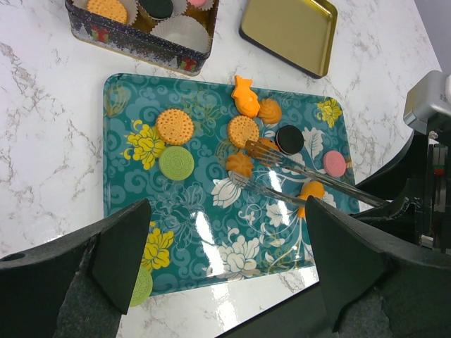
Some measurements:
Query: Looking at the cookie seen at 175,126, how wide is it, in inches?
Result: 1.8 in
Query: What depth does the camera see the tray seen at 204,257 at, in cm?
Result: 34.5 cm
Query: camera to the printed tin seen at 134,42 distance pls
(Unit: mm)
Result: 336 mm
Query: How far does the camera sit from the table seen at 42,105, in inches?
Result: 12.3 in
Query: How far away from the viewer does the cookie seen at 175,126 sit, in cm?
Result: 35.2 cm
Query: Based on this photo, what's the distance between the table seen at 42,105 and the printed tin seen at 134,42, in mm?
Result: 130 mm
